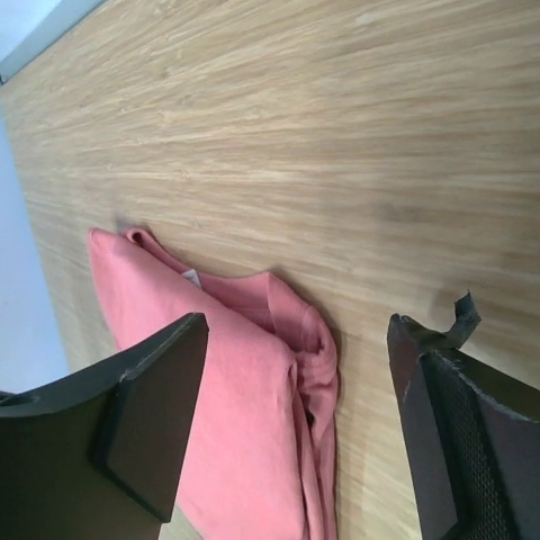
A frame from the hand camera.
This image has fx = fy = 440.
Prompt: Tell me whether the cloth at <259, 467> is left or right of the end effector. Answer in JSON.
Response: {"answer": "left"}

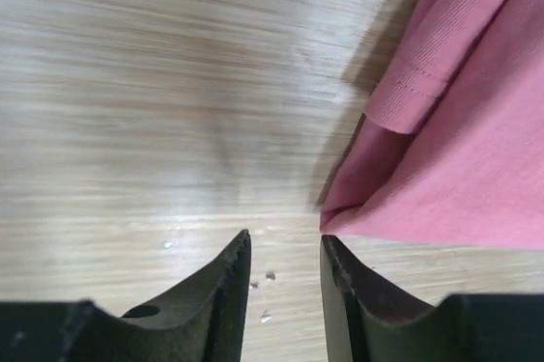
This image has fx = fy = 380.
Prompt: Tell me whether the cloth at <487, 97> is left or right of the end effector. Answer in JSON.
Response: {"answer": "right"}

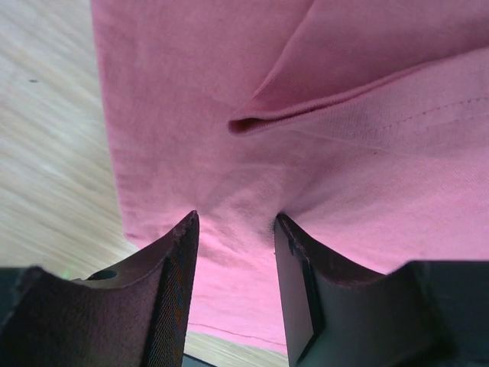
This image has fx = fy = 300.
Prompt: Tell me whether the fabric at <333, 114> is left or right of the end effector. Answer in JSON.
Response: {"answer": "right"}

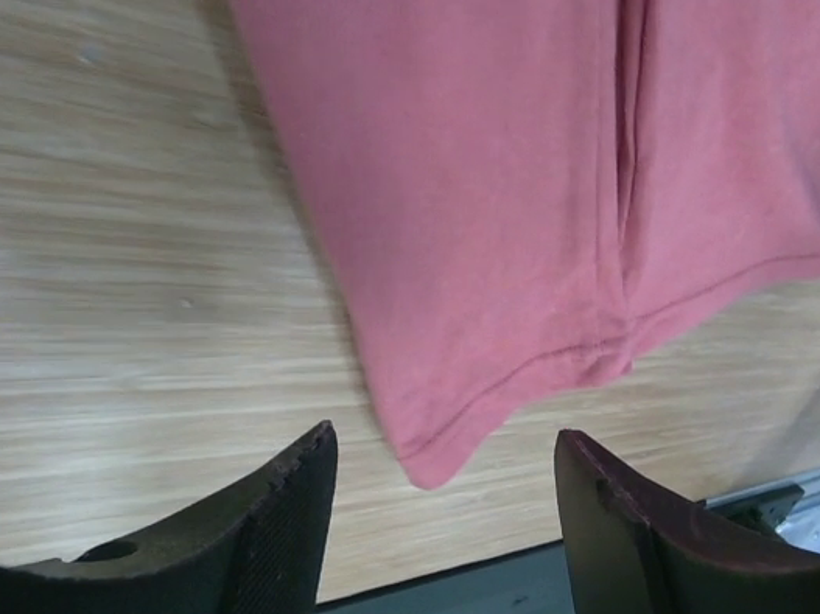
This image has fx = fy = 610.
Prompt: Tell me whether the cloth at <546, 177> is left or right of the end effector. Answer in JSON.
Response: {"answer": "right"}

